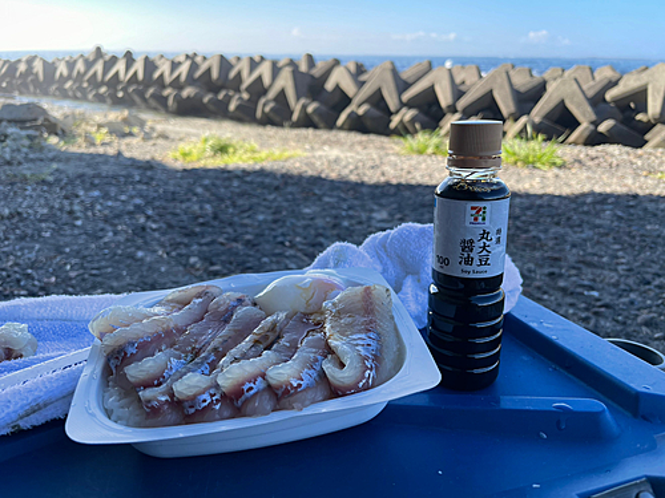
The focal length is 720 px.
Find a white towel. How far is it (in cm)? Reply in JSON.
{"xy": [406, 266], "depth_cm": 49.9}
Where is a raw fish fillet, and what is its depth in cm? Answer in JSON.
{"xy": [144, 314], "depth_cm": 38.1}
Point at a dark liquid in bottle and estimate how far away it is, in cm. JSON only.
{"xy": [466, 310], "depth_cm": 37.2}
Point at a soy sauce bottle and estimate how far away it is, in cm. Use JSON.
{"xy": [468, 259], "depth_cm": 35.6}
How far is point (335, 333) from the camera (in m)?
0.36
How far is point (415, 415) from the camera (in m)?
0.38
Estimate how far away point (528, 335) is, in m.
0.45
